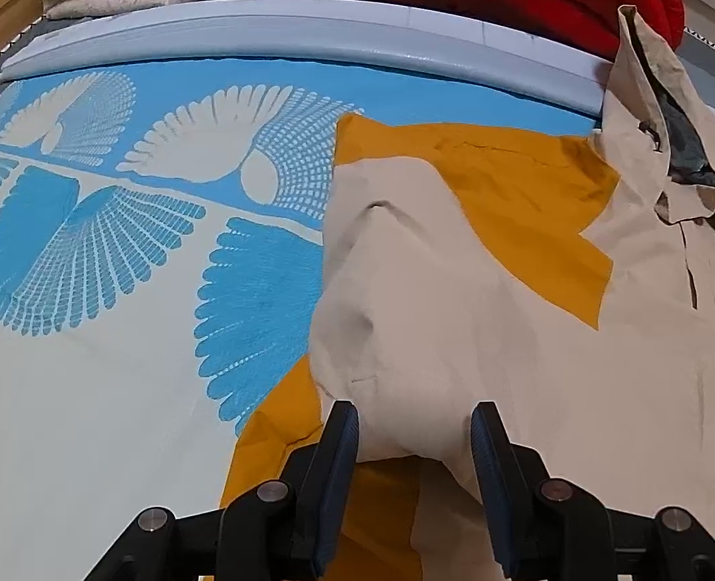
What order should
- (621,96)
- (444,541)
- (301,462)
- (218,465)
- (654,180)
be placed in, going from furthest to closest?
(621,96)
(654,180)
(218,465)
(444,541)
(301,462)

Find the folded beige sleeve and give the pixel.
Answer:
(418, 322)

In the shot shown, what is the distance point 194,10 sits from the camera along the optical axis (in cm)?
42.4

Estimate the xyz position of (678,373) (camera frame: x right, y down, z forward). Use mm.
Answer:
(233, 60, 228)

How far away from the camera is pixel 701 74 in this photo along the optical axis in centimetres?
51.2

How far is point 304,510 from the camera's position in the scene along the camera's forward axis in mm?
79

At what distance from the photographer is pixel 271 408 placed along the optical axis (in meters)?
0.222

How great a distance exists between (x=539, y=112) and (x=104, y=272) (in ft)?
1.430

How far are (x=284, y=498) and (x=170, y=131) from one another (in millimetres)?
376

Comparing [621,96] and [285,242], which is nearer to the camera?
[285,242]

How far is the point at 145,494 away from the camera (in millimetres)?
202

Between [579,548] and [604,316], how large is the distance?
0.231m

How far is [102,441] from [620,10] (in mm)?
645

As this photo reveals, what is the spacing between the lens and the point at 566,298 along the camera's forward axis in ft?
0.820

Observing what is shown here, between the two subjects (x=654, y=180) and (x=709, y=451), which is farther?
(x=654, y=180)

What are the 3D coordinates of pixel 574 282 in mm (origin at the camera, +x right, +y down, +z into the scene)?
(150, -7, 255)

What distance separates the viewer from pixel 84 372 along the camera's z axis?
237mm

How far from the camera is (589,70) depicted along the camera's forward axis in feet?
1.378

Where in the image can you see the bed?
[52,388]

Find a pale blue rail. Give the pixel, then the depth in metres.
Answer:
[285, 35], 0.403 metres
